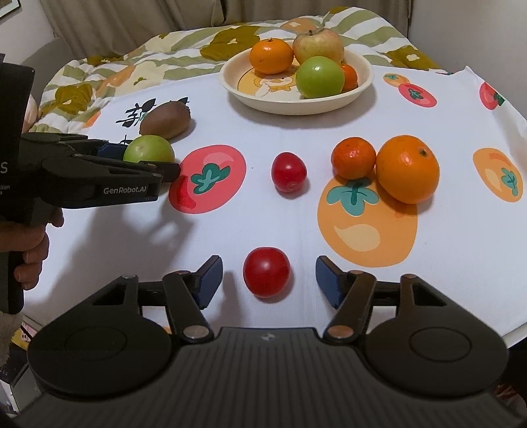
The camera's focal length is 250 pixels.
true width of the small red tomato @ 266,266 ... 3.0 centimetres
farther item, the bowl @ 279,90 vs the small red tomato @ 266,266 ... the bowl
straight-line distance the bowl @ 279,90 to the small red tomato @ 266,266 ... 23.4 centimetres
